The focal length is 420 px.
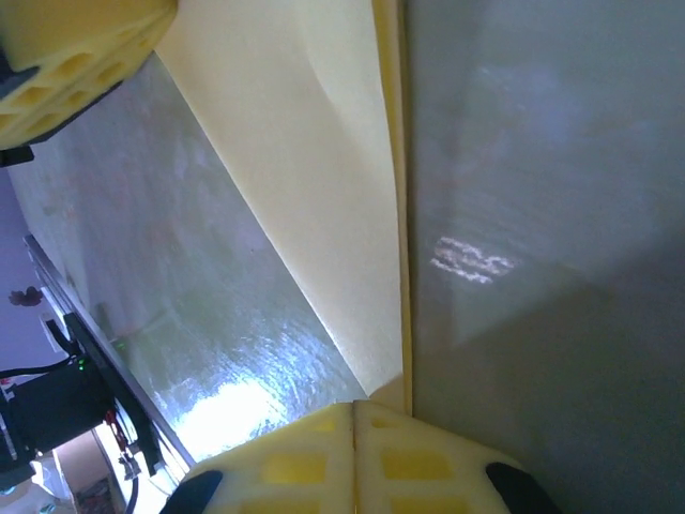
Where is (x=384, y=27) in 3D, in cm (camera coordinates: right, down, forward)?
(0.6, -3.4, 6.1)

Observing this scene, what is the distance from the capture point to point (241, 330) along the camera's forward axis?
0.133 metres

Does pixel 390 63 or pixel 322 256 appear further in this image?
pixel 322 256

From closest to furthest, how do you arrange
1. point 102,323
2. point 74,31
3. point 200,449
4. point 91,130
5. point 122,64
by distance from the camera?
point 74,31 → point 122,64 → point 91,130 → point 200,449 → point 102,323

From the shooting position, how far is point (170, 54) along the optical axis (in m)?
0.109

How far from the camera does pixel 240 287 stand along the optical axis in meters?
0.124

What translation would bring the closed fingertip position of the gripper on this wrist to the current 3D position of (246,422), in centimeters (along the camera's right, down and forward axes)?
(-3.9, 2.6, 6.3)

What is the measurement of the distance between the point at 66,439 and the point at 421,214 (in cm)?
40.4

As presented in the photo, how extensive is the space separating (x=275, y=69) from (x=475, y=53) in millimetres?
43

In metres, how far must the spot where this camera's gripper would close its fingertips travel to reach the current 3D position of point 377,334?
0.023

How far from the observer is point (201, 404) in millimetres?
193

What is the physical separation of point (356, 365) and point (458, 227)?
0.044 metres

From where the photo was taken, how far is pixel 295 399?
0.120 meters

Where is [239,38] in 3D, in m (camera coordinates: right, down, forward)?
(-0.022, -0.046, 0.086)

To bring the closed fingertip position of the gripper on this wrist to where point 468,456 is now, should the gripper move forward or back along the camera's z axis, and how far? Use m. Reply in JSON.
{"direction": "back", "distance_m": 0.027}

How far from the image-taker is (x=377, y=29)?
6.2 centimetres

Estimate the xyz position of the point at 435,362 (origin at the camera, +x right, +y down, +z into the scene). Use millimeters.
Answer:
(16, 19, 75)

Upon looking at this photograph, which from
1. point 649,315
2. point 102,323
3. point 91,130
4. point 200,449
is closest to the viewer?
point 649,315

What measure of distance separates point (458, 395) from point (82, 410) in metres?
0.383

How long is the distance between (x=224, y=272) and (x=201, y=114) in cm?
4.7

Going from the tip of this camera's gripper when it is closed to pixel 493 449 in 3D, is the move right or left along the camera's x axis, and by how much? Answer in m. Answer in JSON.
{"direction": "right", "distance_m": 0.024}

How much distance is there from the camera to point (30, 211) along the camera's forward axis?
0.438 metres

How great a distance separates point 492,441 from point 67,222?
0.323 meters

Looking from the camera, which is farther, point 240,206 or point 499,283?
point 240,206

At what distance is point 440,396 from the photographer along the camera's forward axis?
7.7cm

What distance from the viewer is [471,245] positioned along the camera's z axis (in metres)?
0.062
